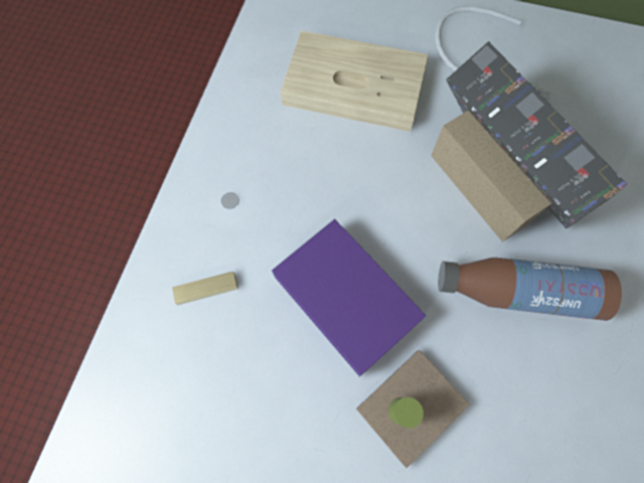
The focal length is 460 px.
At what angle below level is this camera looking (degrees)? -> about 71°
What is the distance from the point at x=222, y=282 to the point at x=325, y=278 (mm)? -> about 105 mm
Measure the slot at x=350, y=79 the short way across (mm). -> about 20 mm
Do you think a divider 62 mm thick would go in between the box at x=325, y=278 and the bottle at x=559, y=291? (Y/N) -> N
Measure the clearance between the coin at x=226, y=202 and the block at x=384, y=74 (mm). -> about 122 mm
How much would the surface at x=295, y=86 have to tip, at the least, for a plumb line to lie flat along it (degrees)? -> about 90°
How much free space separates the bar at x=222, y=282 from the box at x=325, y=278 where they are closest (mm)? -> about 38 mm
